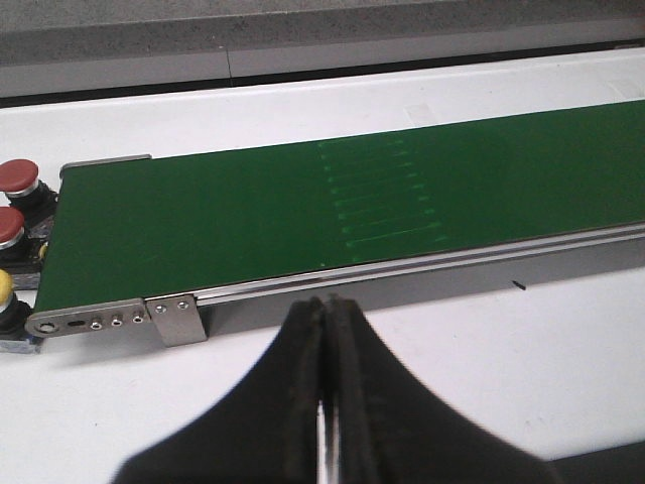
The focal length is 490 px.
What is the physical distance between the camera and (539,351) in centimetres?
40.4

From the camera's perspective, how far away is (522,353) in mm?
402

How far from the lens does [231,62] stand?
61.7cm

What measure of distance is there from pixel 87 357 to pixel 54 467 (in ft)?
0.27

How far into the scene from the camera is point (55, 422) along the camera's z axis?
1.200 feet

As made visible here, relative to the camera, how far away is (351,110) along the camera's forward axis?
611 mm

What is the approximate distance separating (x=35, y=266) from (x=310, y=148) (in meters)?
0.26

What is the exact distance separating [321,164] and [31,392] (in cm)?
29.4

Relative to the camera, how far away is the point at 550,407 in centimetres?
37.5

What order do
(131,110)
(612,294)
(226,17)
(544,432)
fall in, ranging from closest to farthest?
(544,432)
(612,294)
(226,17)
(131,110)

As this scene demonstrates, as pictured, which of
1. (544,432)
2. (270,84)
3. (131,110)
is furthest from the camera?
(270,84)

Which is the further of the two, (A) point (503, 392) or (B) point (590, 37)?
(B) point (590, 37)

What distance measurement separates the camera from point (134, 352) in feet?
1.32

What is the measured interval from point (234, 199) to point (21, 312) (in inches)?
7.13

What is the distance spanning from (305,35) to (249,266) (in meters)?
0.35

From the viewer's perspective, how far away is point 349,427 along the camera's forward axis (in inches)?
2.91

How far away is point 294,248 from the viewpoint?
38.4 centimetres

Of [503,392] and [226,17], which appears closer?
[503,392]

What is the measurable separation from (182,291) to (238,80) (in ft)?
1.21

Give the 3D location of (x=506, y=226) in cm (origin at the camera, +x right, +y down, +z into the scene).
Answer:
(14.7, 0.5, 39.9)

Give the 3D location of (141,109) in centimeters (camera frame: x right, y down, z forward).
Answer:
(-22.1, -13.4, 60.6)

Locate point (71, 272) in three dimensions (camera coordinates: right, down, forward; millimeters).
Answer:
(-186, 39, 368)

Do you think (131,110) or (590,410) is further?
(131,110)
